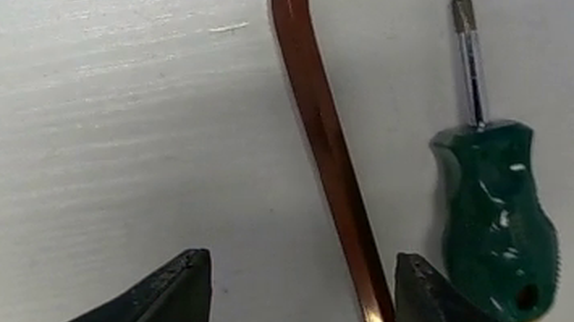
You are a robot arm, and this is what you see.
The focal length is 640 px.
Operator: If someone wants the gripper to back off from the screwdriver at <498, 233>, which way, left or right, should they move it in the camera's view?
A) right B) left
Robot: B)
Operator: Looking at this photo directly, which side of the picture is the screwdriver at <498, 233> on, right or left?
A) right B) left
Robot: A)
